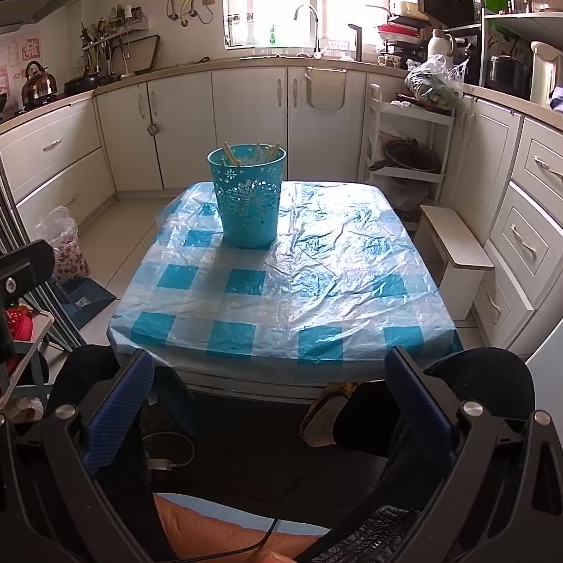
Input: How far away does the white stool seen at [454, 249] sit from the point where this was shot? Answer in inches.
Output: 30.1 in.
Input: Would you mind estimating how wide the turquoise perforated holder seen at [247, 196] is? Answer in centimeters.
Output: 10.5 cm.
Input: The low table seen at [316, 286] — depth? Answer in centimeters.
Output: 41.7 cm.
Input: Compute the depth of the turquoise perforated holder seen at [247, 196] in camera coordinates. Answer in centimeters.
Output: 42.5 cm.
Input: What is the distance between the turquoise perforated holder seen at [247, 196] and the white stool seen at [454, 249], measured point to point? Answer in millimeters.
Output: 711 mm.
